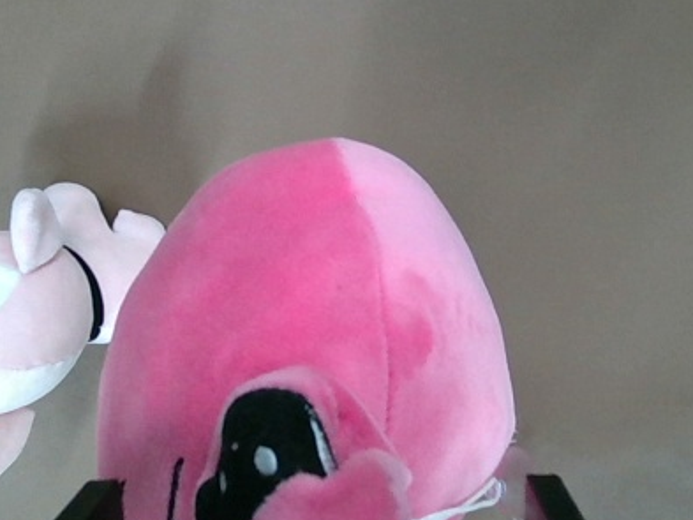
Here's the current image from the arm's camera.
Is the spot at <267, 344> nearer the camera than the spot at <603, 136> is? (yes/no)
yes
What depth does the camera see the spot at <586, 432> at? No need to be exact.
60 cm
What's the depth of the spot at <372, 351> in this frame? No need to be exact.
16 cm
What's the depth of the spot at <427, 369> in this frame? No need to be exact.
16 cm
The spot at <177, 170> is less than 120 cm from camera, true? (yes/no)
yes
